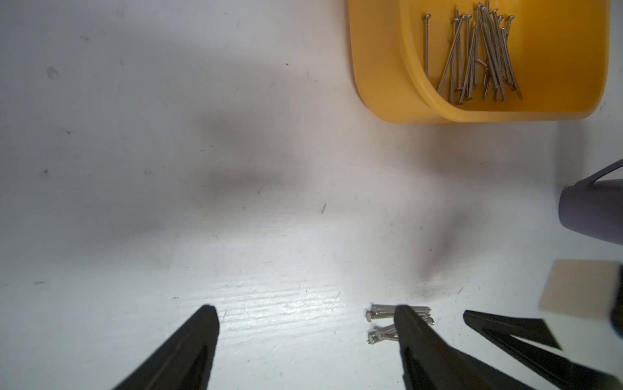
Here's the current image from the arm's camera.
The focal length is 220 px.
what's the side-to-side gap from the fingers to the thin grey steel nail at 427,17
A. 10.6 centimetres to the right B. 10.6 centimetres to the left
A

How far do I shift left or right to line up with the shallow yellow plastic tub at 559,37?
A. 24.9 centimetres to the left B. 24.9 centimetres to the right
B

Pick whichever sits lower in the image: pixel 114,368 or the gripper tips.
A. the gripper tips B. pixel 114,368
B

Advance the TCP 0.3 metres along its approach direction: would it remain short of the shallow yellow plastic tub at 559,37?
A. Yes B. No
B

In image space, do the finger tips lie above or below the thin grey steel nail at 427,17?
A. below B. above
A

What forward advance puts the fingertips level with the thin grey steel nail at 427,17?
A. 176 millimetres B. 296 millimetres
A

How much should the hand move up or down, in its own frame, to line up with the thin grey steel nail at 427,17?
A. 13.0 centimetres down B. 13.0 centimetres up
B

